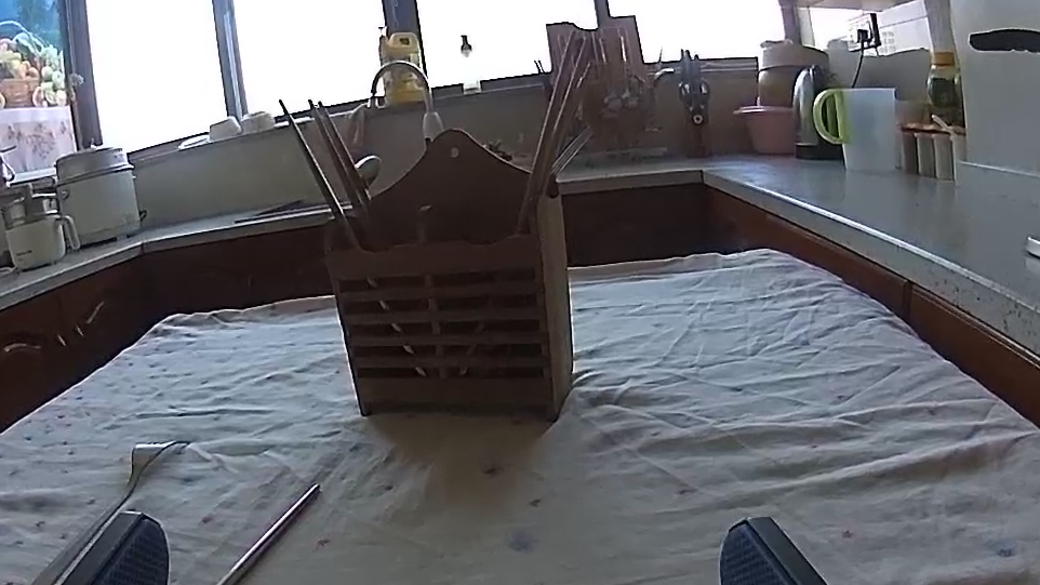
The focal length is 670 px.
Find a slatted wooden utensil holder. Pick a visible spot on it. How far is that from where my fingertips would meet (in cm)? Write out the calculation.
Where the fingertips would meet: at (445, 508), depth ≈ 12.9 cm
Slatted wooden utensil holder: at (453, 311), depth ≈ 42.0 cm
Forward = object depth − fingertip depth = 42.0 − 12.9 = 29.1 cm
Right of the fingertips ≈ 0.7 cm
Down from the fingertips ≈ -4.5 cm
Total distance = √(forward² + right² + down²) = √(29.1² + 0.7² + (-4.5)²) = 29.5 cm
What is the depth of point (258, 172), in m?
2.136
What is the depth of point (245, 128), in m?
2.153
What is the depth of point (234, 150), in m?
2.142
